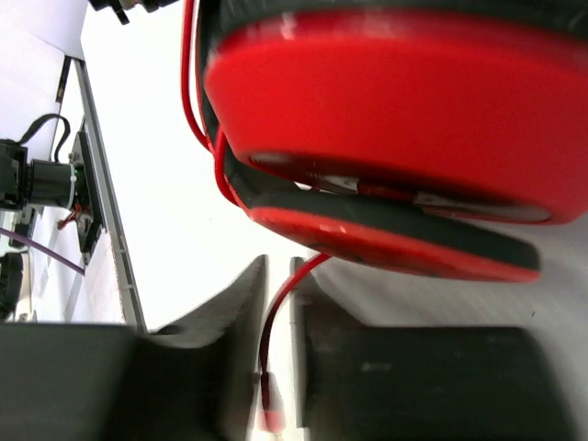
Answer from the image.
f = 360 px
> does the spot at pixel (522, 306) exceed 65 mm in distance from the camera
yep
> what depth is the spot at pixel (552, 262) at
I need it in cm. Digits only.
9.7
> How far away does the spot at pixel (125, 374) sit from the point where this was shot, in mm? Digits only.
31
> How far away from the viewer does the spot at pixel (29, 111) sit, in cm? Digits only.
70.2
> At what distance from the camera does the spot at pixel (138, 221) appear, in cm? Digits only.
34.0
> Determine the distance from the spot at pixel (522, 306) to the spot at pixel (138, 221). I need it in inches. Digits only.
12.6
